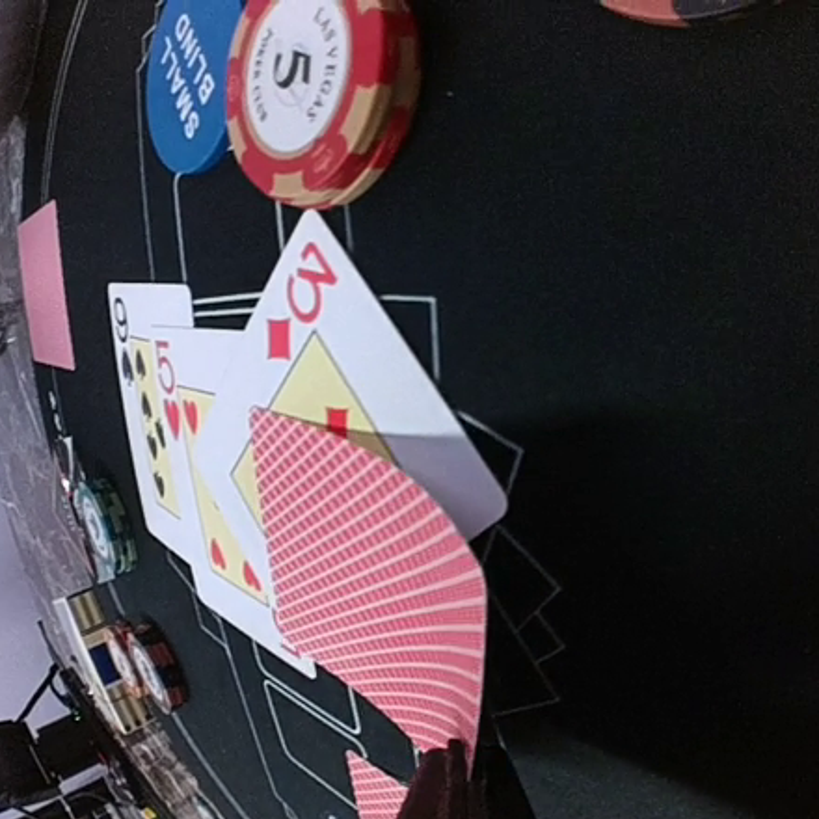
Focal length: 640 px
Relative to the jaws, the side-to-side position of the blue button is 6 centimetres to the left.
To bring the tool in line with the red-backed card at 378,581, nudge it left.
To bring the jaws onto the blue button vertically in the wrist view, the gripper should travel 12 centimetres up.
